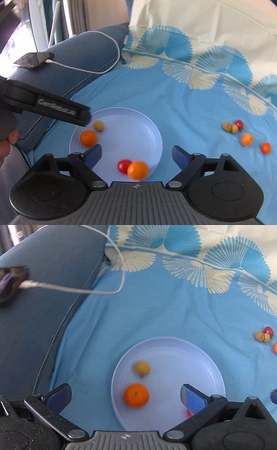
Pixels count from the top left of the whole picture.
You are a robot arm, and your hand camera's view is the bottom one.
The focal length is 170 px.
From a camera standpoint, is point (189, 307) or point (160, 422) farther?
point (189, 307)

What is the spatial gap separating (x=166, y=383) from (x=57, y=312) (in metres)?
0.22

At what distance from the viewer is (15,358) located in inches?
6.47

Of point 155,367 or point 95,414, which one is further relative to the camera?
point 155,367

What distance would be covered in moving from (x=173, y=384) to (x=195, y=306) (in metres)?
0.21

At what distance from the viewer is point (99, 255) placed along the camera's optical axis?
419 millimetres

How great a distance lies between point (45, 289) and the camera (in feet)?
0.71

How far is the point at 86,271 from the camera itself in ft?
1.14

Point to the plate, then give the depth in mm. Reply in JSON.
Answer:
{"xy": [211, 361], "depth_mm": 285}

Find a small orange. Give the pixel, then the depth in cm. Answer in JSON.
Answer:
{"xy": [136, 395], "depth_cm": 22.8}

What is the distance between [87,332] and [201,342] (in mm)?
234

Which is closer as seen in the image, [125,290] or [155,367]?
[155,367]

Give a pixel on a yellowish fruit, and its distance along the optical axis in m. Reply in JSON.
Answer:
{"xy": [142, 367], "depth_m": 0.269}

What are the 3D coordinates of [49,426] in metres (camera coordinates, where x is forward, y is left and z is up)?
(0.060, 0.040, -0.040)

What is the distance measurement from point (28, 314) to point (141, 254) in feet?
1.43

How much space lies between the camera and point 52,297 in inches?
9.35

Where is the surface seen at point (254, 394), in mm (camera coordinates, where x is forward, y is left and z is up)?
(272, -245, -114)

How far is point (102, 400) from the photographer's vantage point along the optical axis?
0.802 ft

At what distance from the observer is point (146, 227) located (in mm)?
450

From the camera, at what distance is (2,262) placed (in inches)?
7.76
